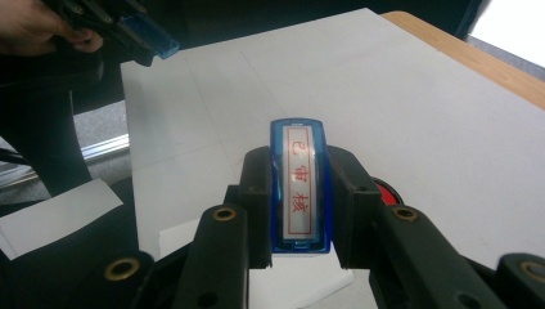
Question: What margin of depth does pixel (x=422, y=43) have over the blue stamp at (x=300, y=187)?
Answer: 388 millimetres.

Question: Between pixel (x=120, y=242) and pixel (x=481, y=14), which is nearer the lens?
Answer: Pixel (x=120, y=242).

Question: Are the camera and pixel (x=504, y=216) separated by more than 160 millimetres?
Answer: Yep.

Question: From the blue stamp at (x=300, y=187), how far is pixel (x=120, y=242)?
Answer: 263 millimetres.

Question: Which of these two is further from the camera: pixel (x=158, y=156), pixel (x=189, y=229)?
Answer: Pixel (x=158, y=156).

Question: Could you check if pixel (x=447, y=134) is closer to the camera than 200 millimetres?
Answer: Nope.

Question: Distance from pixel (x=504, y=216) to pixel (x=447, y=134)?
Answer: 111 millimetres.

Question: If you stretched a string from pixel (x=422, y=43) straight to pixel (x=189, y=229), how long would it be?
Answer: 479 millimetres.

